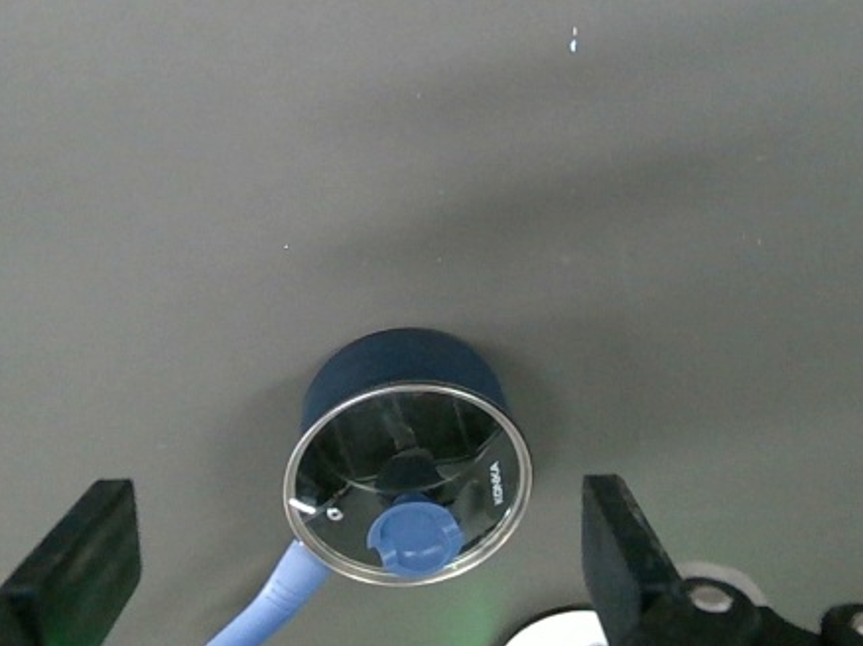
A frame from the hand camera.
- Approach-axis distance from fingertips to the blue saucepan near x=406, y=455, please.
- About 0.367m along the axis.
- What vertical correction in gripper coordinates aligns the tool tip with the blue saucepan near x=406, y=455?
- Move 0.126m down.
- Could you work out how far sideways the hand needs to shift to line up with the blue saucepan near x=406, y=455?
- Estimate: 0.007m to the right.
